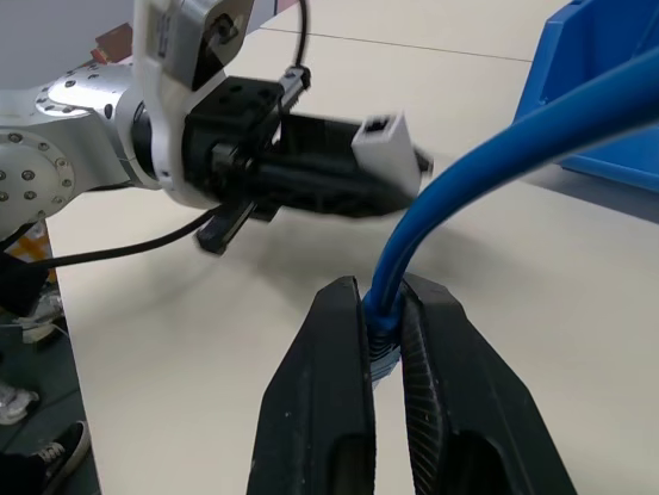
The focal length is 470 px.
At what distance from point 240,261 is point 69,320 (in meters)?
0.131

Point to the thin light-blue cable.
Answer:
(453, 190)

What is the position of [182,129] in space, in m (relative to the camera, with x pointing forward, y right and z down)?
(0.203, -0.063, -0.051)

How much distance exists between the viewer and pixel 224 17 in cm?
17.7

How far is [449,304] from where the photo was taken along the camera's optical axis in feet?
0.261

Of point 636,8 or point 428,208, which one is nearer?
point 428,208

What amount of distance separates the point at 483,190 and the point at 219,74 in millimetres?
180

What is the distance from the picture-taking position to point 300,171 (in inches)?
7.81

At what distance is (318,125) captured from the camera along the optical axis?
0.224 metres

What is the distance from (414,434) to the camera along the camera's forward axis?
71 mm

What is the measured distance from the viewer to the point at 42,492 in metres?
1.137

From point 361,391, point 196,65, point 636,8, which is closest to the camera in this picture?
point 361,391

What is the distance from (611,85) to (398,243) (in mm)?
34

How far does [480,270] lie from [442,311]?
165mm

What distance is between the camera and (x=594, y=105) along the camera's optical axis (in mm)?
50

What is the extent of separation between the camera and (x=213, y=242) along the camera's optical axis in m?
0.210

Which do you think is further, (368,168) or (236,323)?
(236,323)

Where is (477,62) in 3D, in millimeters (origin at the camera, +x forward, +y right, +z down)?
(375, 118, -148)
